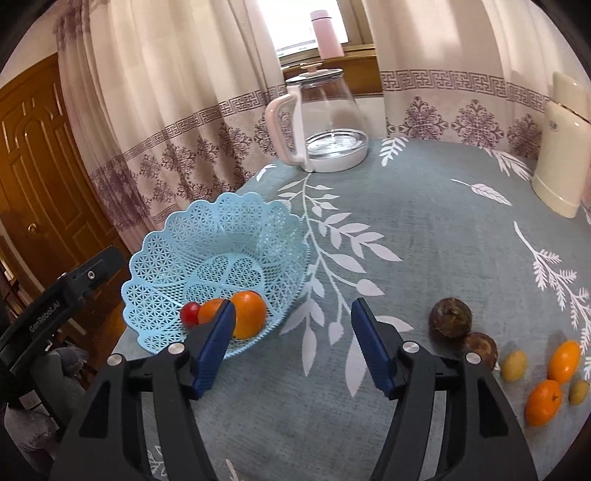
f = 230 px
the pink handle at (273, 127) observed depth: 13 inches
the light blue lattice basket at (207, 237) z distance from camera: 12 inches
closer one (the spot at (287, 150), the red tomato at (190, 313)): the red tomato at (190, 313)
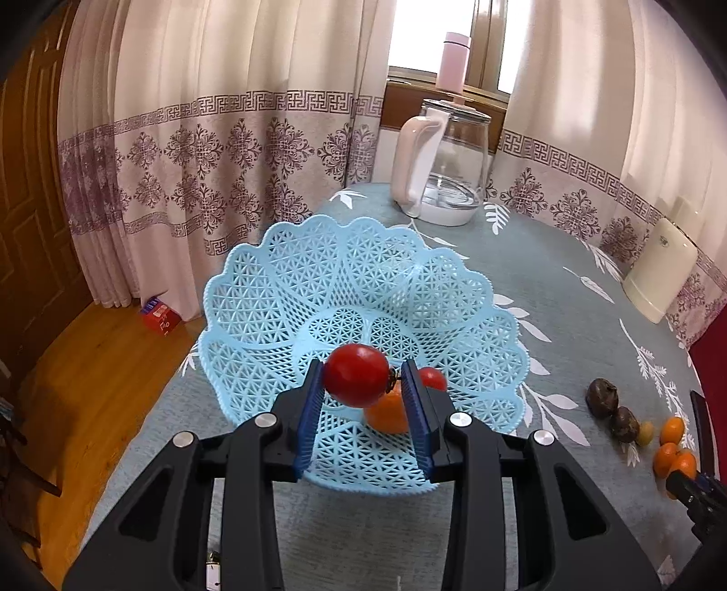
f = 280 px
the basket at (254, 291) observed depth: 7 inches
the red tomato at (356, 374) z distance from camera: 4 inches
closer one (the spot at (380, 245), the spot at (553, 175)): the spot at (380, 245)
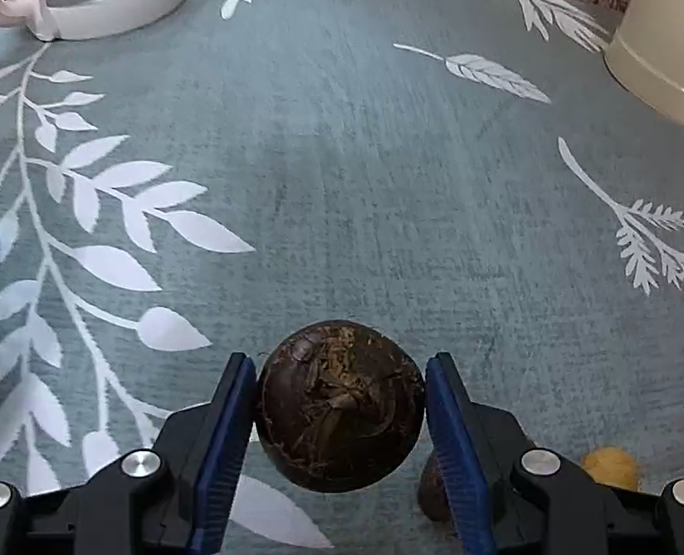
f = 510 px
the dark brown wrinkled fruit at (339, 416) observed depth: 4 inches
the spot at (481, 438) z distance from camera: 3 inches
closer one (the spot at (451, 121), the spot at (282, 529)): the spot at (282, 529)
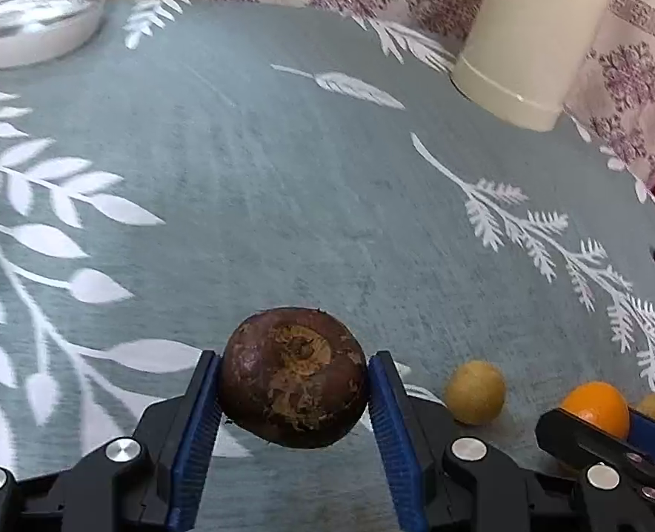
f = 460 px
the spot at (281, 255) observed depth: 9 inches
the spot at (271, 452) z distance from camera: 6 inches
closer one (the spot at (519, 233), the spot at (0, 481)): the spot at (0, 481)
